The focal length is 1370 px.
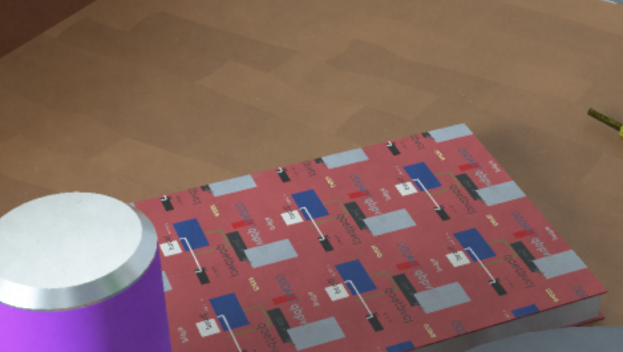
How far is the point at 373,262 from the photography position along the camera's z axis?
57.4 centimetres

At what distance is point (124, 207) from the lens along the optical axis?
412 mm

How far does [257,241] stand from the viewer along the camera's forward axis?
1.933ft

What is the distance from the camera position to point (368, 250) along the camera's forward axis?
58.1 cm

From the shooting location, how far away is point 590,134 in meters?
0.673

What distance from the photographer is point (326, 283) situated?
564 mm

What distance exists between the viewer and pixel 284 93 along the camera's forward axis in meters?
0.714

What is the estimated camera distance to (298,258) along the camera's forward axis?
1.898ft

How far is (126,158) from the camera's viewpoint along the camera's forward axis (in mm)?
671
